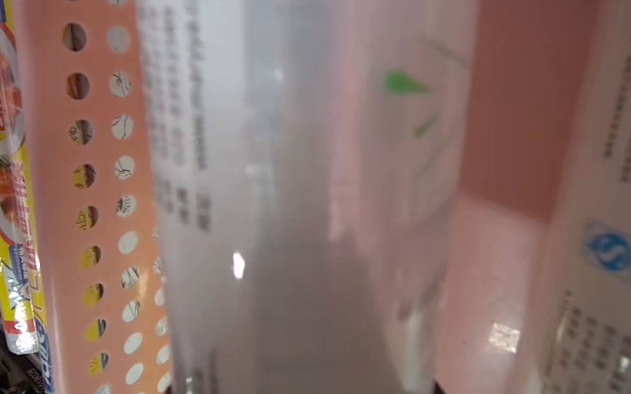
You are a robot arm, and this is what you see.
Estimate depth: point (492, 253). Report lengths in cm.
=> 14.2 centimetres
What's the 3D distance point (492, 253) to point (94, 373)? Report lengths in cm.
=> 15.7 centimetres
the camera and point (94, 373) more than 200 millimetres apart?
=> no
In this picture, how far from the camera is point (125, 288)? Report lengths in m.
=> 0.165 metres
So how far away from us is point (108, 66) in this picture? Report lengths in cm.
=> 13.6 centimetres
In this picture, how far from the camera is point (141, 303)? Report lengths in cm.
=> 17.4 centimetres
